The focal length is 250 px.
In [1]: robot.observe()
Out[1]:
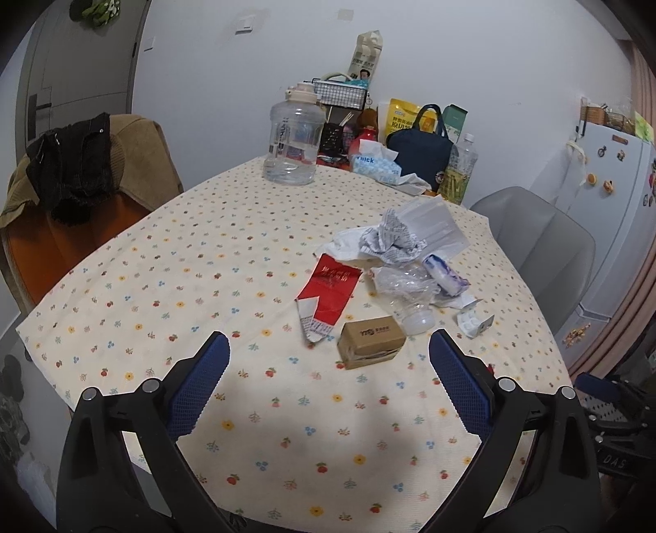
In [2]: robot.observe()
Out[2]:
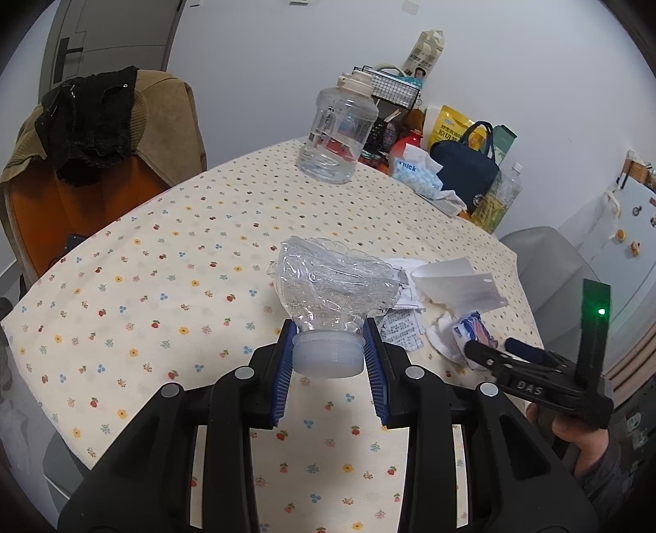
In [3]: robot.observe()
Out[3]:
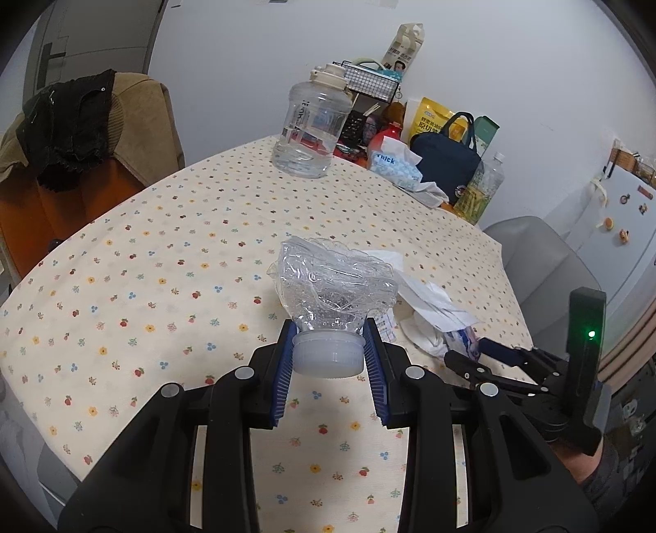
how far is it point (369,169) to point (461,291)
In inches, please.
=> 15.3
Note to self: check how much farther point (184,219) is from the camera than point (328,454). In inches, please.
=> 5.0
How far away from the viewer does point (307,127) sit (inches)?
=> 16.1
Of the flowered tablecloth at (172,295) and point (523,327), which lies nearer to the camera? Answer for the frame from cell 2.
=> flowered tablecloth at (172,295)
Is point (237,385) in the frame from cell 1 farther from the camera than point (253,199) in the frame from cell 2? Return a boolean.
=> false
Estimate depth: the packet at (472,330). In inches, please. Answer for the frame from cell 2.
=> 8.8
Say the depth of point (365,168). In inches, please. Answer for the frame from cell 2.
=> 23.5
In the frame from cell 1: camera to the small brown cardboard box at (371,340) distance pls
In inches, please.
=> 7.1
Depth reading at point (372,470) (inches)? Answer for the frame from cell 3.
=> 5.3
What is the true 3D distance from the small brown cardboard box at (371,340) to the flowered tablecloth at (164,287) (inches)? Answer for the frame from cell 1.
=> 8.0
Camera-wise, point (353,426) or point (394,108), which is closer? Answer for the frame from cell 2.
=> point (353,426)
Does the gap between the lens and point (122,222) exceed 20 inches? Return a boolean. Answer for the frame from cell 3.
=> false
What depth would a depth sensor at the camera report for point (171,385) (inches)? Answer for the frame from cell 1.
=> 2.5
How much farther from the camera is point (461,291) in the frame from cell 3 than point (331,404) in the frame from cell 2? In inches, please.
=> 7.1
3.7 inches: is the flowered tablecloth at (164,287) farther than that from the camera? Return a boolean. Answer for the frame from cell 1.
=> true
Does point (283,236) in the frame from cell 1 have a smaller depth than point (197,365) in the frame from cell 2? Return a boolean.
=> false
